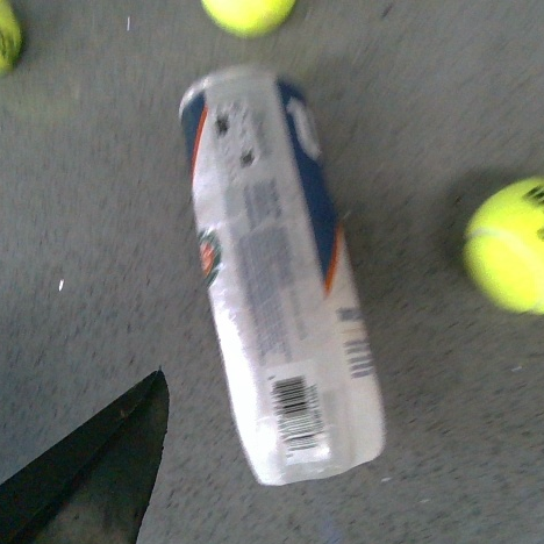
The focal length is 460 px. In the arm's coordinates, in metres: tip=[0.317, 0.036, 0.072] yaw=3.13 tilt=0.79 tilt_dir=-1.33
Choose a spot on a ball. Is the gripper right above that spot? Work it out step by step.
Ball: at (542, 243)
Going straight down, the gripper lands at: (397, 393)
Gap right in the image ≈ 0.065 m
Gap up in the image ≈ 0.061 m
Image right, in the arm's axes = (cos(yaw), sin(yaw)) = (cos(3.13), sin(3.13)) = (-1.000, 0.012)
Image up, in the arm's axes = (-sin(yaw), cos(yaw)) = (-0.012, -1.000)
Move = gap right · image right + gap up · image up = 0.065 · (-1.000, 0.012) + 0.061 · (-0.012, -1.000) = (-0.066, -0.060) m
Target = tip + move = (0.317, 0.036) + (-0.066, -0.060) = (0.251, -0.024) m
Length of the move = √((-0.066)² + (-0.060)²) = 0.089 m
Lined up (within 0.02 m)? 0.089 ≥ 0.02, so no
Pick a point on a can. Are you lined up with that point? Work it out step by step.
Can: at (305, 394)
Going straight down, the gripper lands at: (397, 393)
Gap right in the image ≈ -0.036 m
Gap up in the image ≈ -0.001 m
Image right, in the arm's axes = (cos(yaw), sin(yaw)) = (cos(3.13), sin(3.13)) = (-1.000, 0.012)
Image up, in the arm's axes = (-sin(yaw), cos(yaw)) = (-0.012, -1.000)
Move = gap right · image right + gap up · image up = -0.036 · (-1.000, 0.012) + (-0.001) · (-0.012, -1.000) = (0.036, 0.001) m
Target = tip + move = (0.317, 0.036) + (0.036, 0.001) = (0.353, 0.037) m
Length of the move = √(0.036² + 0.001²) = 0.036 m
Lined up (within 0.02 m)? 0.036 ≥ 0.02, so no
